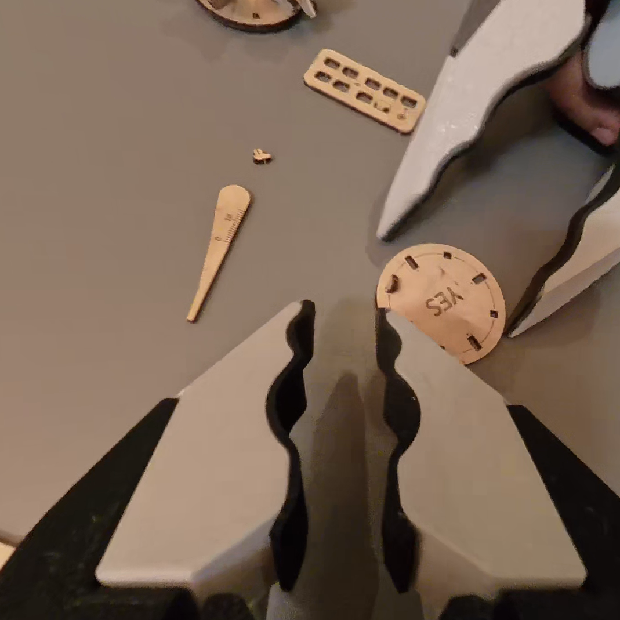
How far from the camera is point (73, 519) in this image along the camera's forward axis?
0.236 feet

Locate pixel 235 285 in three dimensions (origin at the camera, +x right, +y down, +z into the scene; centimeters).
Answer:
(-2.6, -0.8, 18.0)

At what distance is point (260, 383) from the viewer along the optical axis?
100mm

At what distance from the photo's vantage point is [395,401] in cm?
10.4

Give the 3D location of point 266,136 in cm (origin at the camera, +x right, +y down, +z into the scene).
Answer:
(-1.7, -7.2, 21.1)

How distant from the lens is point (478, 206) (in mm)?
207

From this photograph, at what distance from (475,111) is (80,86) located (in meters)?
0.158

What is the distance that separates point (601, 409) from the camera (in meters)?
0.170

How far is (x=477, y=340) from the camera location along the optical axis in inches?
6.98

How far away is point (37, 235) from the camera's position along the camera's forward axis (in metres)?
0.181

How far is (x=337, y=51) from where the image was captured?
236mm

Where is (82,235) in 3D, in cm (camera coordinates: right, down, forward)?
(-8.1, -2.5, 18.3)

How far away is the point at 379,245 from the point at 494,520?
5.50 inches

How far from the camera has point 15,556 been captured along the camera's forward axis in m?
0.067
